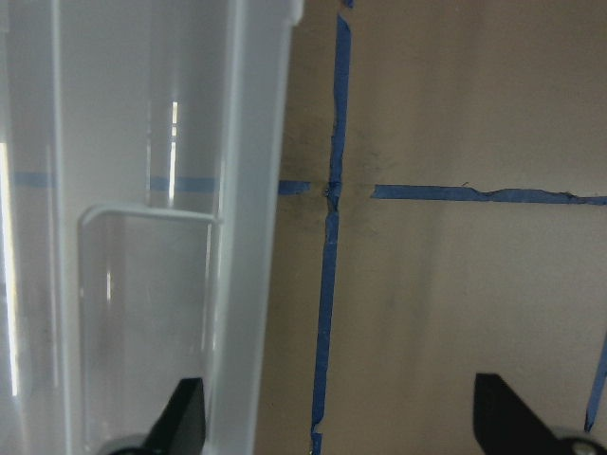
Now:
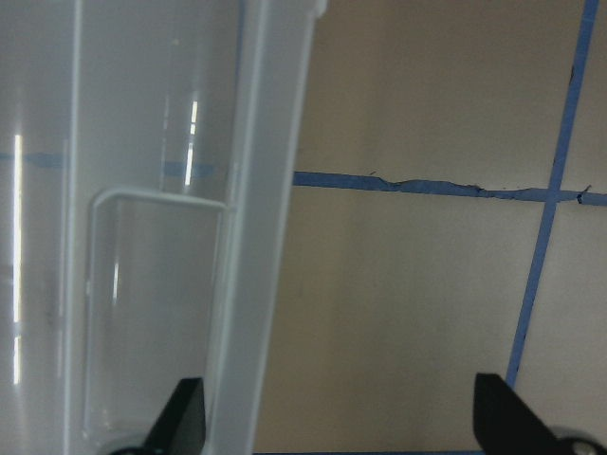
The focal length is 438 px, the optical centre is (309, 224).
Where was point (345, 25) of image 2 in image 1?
[440, 39]
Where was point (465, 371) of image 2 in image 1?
[553, 377]
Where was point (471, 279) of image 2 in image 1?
[562, 285]
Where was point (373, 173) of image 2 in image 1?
[465, 184]
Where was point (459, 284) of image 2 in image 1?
[549, 291]
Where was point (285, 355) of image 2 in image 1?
[376, 366]
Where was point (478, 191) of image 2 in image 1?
[570, 198]
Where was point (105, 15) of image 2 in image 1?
[209, 40]
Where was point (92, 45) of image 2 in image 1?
[196, 69]
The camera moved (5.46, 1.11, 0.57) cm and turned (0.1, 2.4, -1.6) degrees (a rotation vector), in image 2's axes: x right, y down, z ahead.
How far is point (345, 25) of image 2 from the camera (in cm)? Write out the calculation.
Same point in image 1: (440, 39)
Lens distortion: small
With the camera's turn undone = (440, 39) rotated by (-0.1, -2.4, 1.6) degrees = (425, 45)
Disparity in x = 425 - 345 = 80 px
Pixels from centre = 425 - 309 = 116 px
Depth = (focal length * move right - pixels from centre * move ahead) / disparity = (438 * 5.46 - 116 * 0.57) / 80 = (2391.48 - 66.12) / 80 = 2325.36 / 80 = 29.1 cm
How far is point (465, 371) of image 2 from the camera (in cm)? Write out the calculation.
Same point in image 1: (553, 377)
Lens distortion: small
With the camera's turn undone = (553, 377) rotated by (-0.1, -2.4, 1.6) degrees = (525, 381)
Disparity in x = 525 - 465 = 60 px
Pixels from centre = 525 - 309 = 216 px
Depth = (focal length * move right - pixels from centre * move ahead) / disparity = (438 * 5.46 - 216 * 0.57) / 60 = (2391.48 - 123.12) / 60 = 2268.36 / 60 = 37.8 cm
